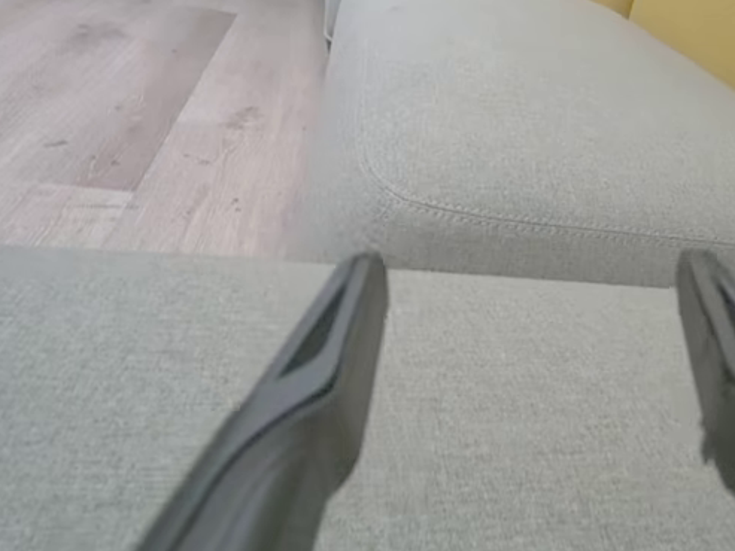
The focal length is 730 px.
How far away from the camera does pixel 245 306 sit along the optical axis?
1.021 ft

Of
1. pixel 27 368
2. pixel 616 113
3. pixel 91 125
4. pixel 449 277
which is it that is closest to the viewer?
pixel 27 368

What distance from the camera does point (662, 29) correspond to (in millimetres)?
1295

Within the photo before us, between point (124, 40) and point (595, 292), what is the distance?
165.8 cm

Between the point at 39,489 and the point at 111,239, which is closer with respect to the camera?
the point at 39,489

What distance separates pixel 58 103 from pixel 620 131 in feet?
3.68

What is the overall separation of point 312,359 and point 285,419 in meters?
0.01

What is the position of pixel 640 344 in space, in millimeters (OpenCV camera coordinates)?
(119, 31, 309)

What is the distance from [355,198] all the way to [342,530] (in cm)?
36.4

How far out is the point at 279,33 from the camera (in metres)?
2.08

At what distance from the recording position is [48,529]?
20.3cm

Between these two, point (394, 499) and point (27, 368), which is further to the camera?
point (27, 368)

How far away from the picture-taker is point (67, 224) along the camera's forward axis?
1064mm

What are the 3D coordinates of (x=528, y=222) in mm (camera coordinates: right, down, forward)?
(114, -38, 508)

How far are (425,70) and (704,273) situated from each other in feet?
2.13

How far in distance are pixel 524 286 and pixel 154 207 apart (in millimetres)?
869

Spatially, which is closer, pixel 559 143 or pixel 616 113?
pixel 559 143

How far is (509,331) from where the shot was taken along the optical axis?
12.11 inches

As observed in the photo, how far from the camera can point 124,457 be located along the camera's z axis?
8.86 inches

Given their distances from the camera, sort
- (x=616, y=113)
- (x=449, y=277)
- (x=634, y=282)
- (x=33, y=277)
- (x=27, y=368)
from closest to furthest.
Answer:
(x=27, y=368), (x=33, y=277), (x=449, y=277), (x=634, y=282), (x=616, y=113)

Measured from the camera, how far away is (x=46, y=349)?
271mm

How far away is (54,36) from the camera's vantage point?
173.1 centimetres

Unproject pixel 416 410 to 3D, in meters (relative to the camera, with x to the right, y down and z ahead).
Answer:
(0.017, 0.046, 0.254)
